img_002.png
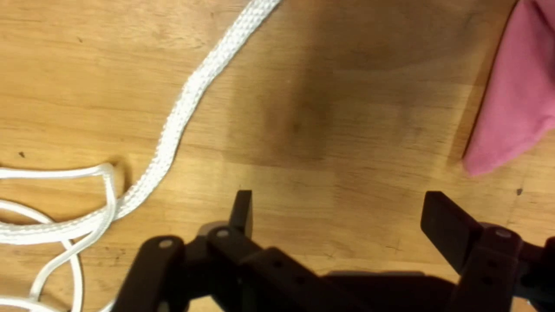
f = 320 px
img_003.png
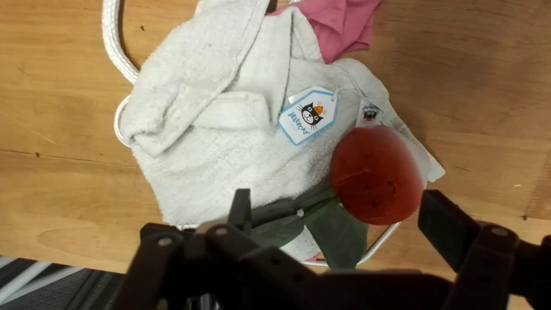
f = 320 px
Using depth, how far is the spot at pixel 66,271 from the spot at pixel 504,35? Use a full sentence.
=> The direct distance between the spot at pixel 66,271 and the spot at pixel 504,35 works out to 51.6 inches.
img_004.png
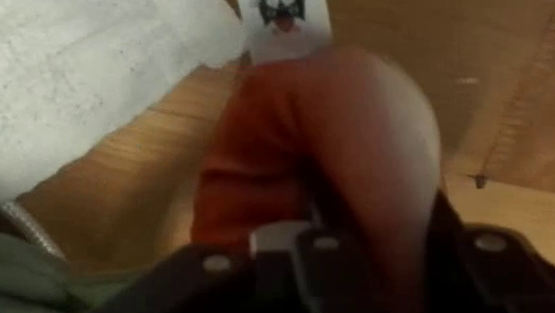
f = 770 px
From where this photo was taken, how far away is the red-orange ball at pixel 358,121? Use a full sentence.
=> The range from the camera to the red-orange ball at pixel 358,121 is 5.9 inches.
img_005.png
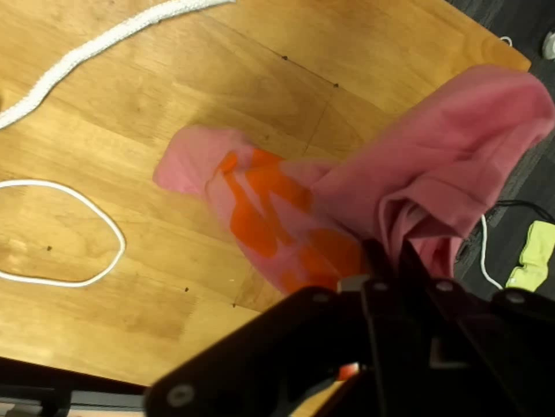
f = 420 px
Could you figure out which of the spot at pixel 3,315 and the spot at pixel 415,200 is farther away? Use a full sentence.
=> As for the spot at pixel 3,315 and the spot at pixel 415,200, the farther away is the spot at pixel 3,315.
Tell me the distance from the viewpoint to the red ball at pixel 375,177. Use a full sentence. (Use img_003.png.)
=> The camera is separated from the red ball at pixel 375,177 by 9.1 inches.
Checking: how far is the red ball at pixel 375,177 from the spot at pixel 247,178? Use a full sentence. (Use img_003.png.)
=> A string stretched from the red ball at pixel 375,177 to the spot at pixel 247,178 would measure 4.1 inches.
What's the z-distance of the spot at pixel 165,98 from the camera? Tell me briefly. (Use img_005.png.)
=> The depth of the spot at pixel 165,98 is 18.7 inches.
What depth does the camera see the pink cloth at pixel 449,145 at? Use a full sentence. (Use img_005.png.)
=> The pink cloth at pixel 449,145 appears at a camera distance of 6.0 inches.
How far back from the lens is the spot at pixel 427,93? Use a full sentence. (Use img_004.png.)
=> The spot at pixel 427,93 is at a depth of 9.4 inches.
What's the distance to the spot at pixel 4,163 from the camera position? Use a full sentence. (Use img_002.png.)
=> Along the camera's viewing axis, the spot at pixel 4,163 is 9.1 inches out.
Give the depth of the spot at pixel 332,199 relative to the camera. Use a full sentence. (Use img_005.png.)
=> The spot at pixel 332,199 is at a depth of 6.6 inches.
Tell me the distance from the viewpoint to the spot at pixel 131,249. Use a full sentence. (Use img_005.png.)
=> The spot at pixel 131,249 appears at a camera distance of 20.3 inches.
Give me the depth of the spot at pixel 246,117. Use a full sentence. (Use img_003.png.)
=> Along the camera's viewing axis, the spot at pixel 246,117 is 9.6 inches out.
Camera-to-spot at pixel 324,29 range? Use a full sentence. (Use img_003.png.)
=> Measured from the camera, the spot at pixel 324,29 is 10.0 inches away.
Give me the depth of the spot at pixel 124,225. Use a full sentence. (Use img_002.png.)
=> The spot at pixel 124,225 is at a depth of 9.9 inches.
